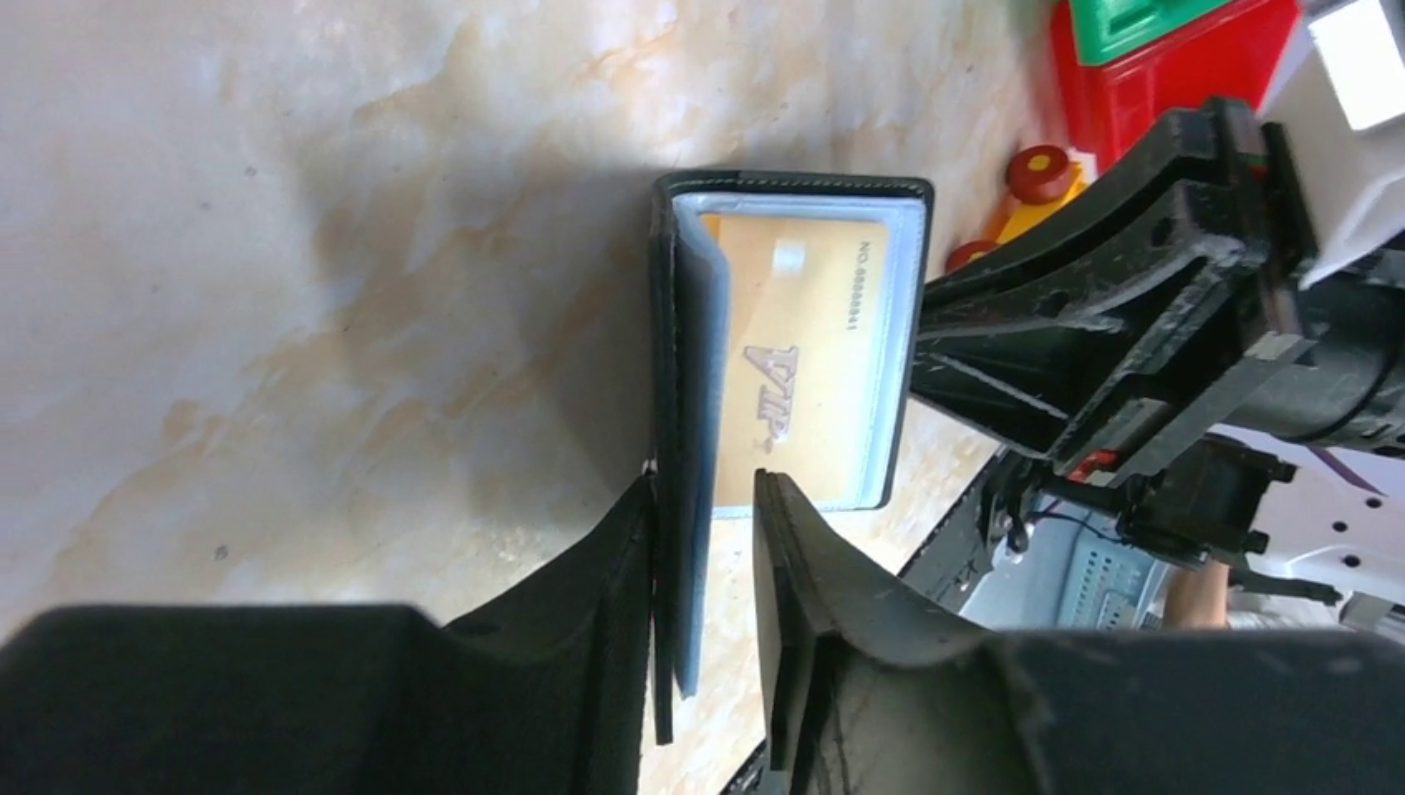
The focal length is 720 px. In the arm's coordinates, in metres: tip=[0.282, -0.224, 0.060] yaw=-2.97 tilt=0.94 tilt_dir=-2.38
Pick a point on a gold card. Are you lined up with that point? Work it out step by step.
Gold card: at (804, 356)
Where the gripper would land if lowered vertically: (571, 425)
Gap right in the image ≈ 0.058 m
Gap up in the image ≈ 0.008 m
Image right, in the arm's axes = (cos(yaw), sin(yaw)) = (cos(-2.97), sin(-2.97)) = (-0.985, -0.171)
Image up, in the arm's axes = (-sin(yaw), cos(yaw)) = (0.171, -0.985)
Move = gap right * image right + gap up * image up = 0.058 * (-0.985, -0.171) + 0.008 * (0.171, -0.985) = (-0.056, -0.018) m
Goal = tip + move = (0.282, -0.224) + (-0.056, -0.018) = (0.226, -0.242) m
Length of the move = sqrt((-0.056)^2 + (-0.018)^2) = 0.059 m
Lined up (within 0.02 m)? 0.059 >= 0.02, so no
